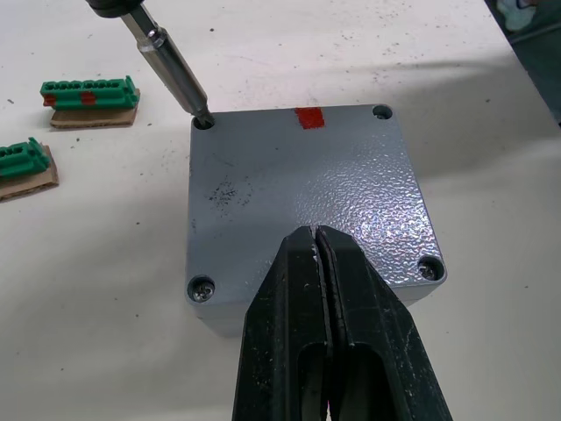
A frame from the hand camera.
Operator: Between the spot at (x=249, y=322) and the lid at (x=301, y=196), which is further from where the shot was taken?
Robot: lid at (x=301, y=196)
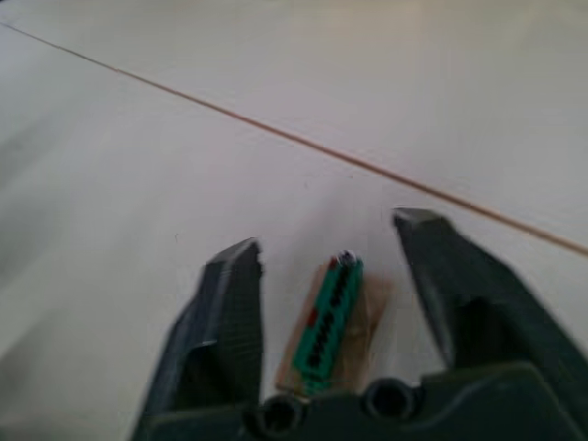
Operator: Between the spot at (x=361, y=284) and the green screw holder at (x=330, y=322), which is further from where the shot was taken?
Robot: spot at (x=361, y=284)
